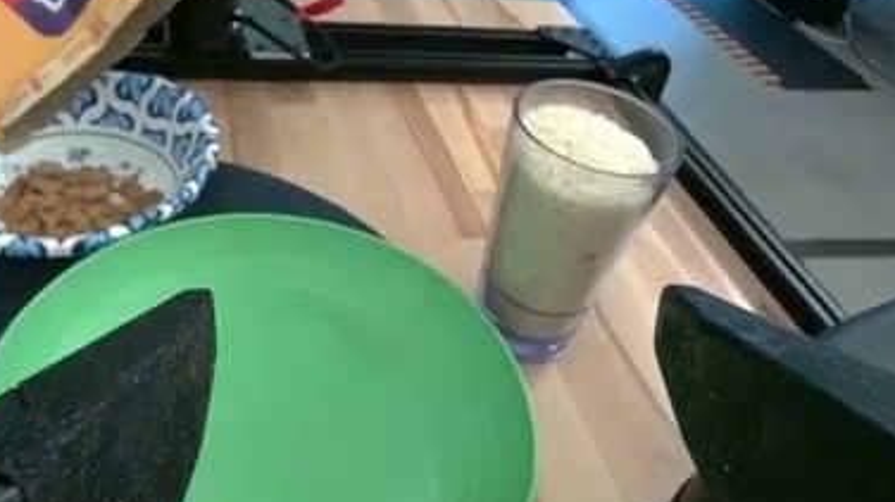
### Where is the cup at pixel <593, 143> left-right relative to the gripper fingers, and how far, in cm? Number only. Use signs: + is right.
9.2

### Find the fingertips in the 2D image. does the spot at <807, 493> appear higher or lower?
lower

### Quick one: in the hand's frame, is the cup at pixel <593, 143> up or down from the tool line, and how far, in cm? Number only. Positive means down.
5.6

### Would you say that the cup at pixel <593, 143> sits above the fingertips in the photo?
yes

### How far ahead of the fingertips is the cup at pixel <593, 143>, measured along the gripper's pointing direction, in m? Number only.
0.282

